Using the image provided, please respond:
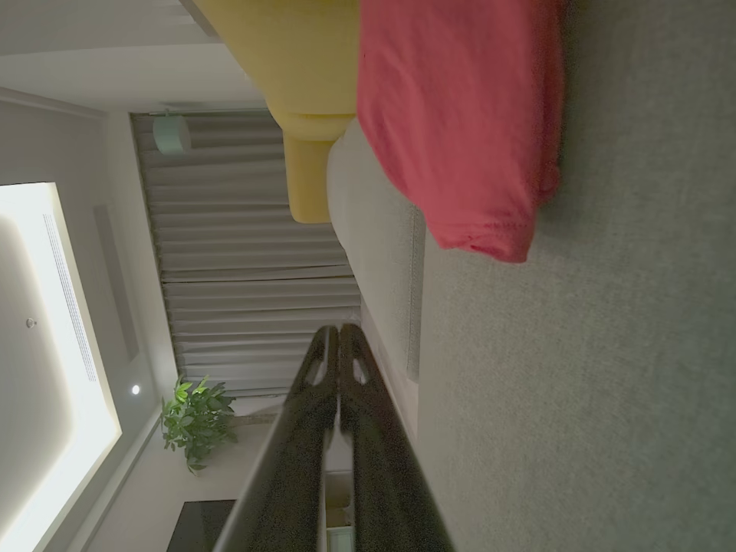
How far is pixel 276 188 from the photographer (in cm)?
354.2

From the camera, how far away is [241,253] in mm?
3655

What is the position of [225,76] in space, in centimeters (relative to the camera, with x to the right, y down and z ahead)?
(-79.5, -110.9, 211.4)

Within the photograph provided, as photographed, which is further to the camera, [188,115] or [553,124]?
[188,115]

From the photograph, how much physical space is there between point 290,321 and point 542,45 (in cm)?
390.4

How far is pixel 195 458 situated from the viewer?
3.067 metres

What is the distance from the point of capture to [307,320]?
12.874 feet

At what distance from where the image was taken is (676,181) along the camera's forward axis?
4.88 inches

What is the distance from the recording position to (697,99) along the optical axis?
0.117 meters

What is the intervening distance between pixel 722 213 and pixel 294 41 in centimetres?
63.6

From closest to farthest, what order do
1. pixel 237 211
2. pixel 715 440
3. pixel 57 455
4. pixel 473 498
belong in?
pixel 715 440 < pixel 473 498 < pixel 57 455 < pixel 237 211

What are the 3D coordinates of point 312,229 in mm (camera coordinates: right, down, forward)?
(-542, -447, 3683)

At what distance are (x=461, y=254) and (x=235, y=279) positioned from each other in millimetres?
3710

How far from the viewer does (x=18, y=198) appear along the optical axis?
217.6cm

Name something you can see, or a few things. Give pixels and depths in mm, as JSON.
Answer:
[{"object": "potted plant", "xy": [197, 417], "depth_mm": 3126}, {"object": "garment", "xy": [458, 115], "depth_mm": 189}]

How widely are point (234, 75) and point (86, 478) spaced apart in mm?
2958

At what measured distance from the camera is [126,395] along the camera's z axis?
328.2 cm

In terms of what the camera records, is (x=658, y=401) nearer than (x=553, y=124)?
Yes
